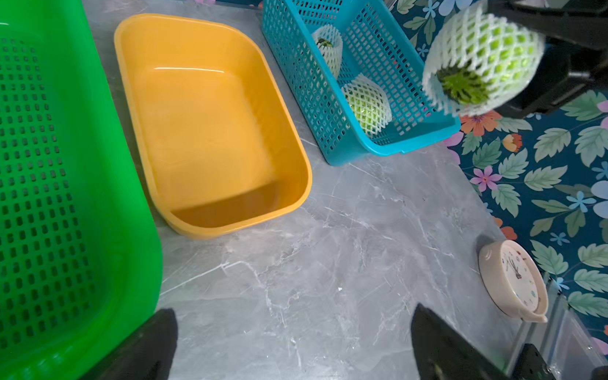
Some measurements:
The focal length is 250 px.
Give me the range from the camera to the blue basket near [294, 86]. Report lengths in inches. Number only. 15.4
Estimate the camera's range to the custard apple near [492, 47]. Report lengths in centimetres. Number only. 18.5
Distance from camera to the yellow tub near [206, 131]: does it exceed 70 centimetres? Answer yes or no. no
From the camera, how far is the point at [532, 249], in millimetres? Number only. 601
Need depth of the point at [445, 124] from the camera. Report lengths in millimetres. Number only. 427
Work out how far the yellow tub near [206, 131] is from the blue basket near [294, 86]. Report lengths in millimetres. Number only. 162
